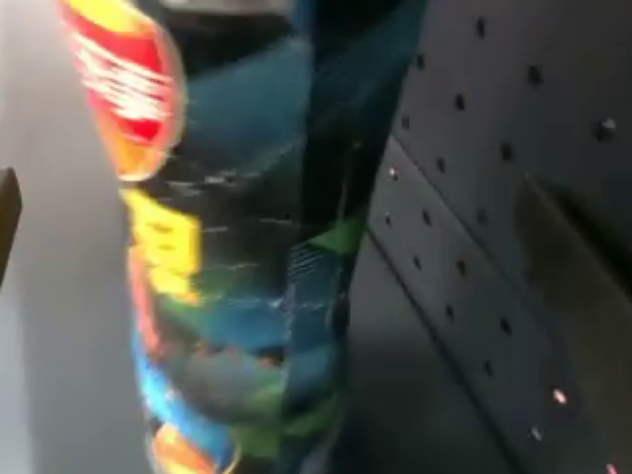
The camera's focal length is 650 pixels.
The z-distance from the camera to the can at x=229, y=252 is 114 millimeters.
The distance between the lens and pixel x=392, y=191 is 244 millimeters.
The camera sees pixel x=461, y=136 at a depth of 188 millimeters.
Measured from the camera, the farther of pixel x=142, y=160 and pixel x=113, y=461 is pixel x=113, y=461.
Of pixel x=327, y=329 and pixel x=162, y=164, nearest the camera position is pixel x=162, y=164.
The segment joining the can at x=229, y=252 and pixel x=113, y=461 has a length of 148 millimeters.
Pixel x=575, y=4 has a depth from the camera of 136 millimeters.
